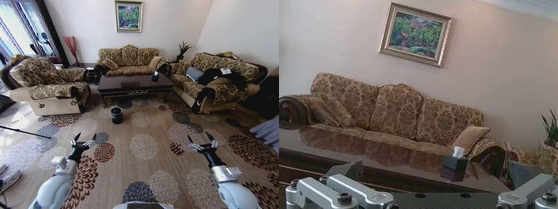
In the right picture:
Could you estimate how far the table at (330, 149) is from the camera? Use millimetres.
Approximately 1920 millimetres.
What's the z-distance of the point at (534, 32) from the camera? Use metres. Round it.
Around 3.96 metres.
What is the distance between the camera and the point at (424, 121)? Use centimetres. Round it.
That's 358 centimetres.
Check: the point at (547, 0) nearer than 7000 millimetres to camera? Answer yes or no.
Yes.
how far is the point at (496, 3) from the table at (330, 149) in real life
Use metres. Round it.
Best guess: 2.97 metres.
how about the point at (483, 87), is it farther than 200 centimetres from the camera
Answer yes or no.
Yes.
